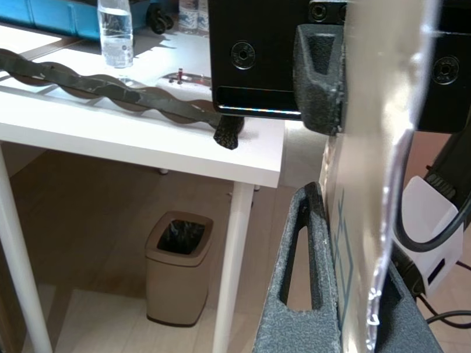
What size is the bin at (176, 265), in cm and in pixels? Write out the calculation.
True span ≈ 34.7 cm
Endpoints: (172, 325), (181, 211)
Apparent span = √((181 - 172)² + (325 - 211)²) = 114 px
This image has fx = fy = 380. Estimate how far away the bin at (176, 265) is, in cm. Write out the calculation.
Depth = focal length × true span / apparent span = 380 × 34.7 / 114 = 115.7 cm
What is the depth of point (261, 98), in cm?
17.2
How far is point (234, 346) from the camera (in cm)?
115.2
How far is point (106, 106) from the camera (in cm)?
68.5
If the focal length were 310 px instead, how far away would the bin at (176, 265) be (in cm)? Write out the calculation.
Depth = focal length × true span / apparent span = 310 × 34.7 / 114 = 94.4 cm
